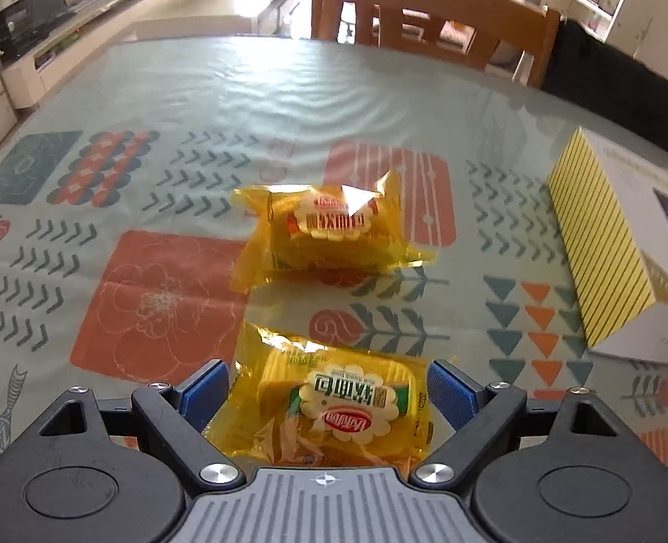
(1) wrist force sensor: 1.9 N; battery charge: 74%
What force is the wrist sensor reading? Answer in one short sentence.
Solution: The wrist force sensor reads 1.9 N.
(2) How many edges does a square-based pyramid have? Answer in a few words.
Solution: Eight edges
(3) How long would a straight line from the spot at pixel x=530, y=215 to the spot at pixel x=114, y=281 be in cm? Answer in a sentence.
Solution: The spot at pixel x=114, y=281 lies at a distance from the spot at pixel x=530, y=215 of about 31.8cm.
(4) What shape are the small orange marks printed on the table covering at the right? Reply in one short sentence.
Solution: The small orange marks are triangles.
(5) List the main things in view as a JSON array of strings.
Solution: ["two yellow packets", "patterned table covering", "table", "wooden chair", "yellow and white striped box", "gripper"]
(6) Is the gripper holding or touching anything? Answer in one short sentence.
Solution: The gripper's jaws are on either side of a yellow wrapped packet.
(7) What's the distance from my viewpoint to the spot at pixel x=114, y=281 in cm? Answer in a sentence.
Solution: The camera is separated from the spot at pixel x=114, y=281 by 20.3cm.
